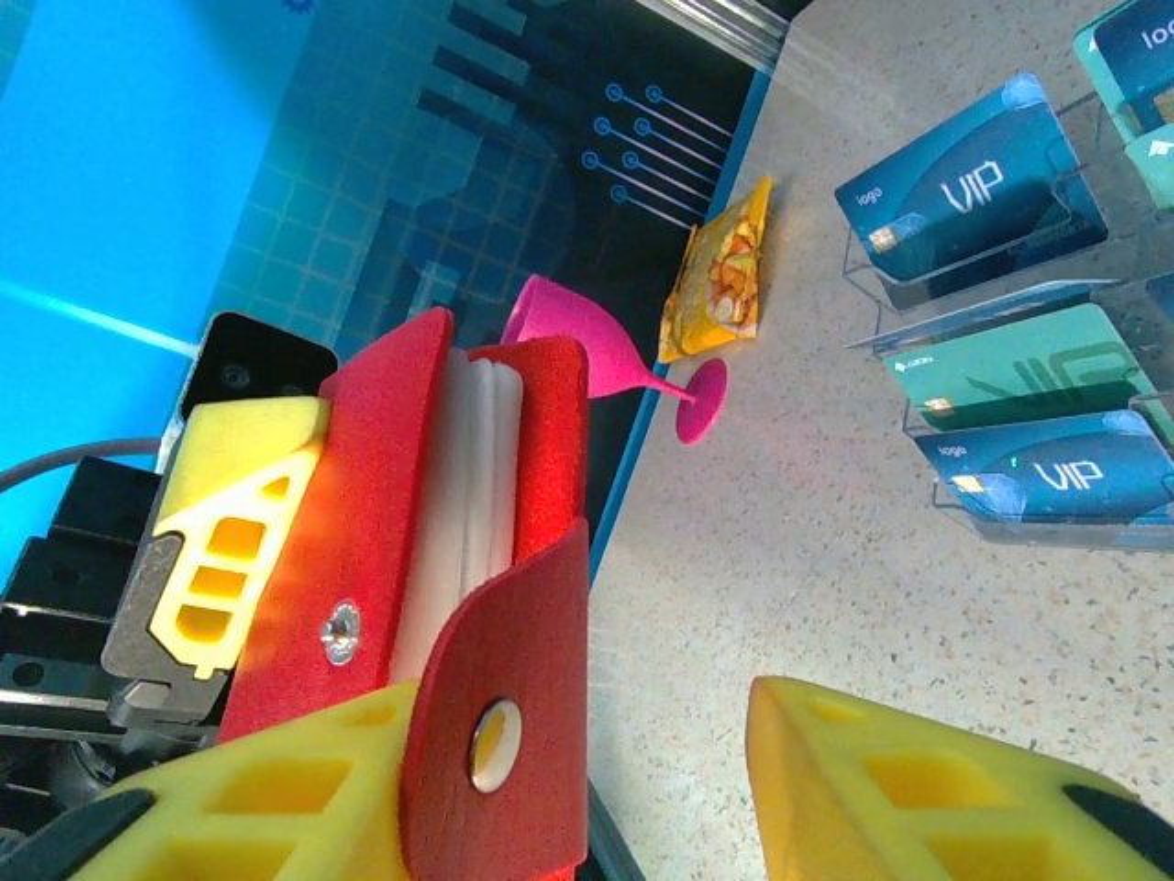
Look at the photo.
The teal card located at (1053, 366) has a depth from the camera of 226mm.
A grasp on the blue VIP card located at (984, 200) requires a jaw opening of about 53mm.
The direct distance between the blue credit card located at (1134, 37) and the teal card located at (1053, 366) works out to 91mm.
